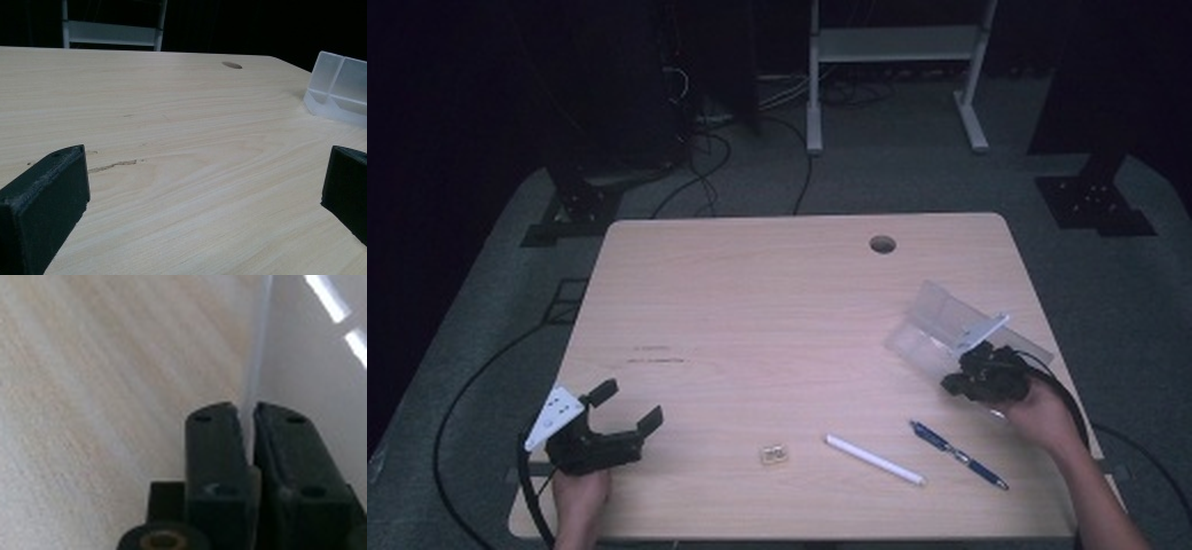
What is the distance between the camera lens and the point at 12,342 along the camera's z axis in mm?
117

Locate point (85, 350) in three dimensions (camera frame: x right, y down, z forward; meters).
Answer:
(-0.020, -0.013, 0.117)

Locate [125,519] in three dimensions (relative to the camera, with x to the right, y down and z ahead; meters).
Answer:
(-0.011, 0.020, 0.110)

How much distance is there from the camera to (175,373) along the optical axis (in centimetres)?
11.8

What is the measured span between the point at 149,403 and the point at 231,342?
0.84 inches

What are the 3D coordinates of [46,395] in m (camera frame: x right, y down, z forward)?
(-0.027, -0.003, 0.115)

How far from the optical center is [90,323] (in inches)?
4.66

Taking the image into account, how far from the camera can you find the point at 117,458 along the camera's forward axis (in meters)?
0.113

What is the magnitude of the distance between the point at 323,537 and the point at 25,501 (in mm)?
65

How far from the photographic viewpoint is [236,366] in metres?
0.119

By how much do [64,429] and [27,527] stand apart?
20 mm

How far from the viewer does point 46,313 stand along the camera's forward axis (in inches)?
4.66

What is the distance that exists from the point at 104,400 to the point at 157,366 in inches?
0.50

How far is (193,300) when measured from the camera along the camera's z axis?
121 mm

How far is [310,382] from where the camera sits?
116 mm

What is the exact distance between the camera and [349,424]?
0.384 ft
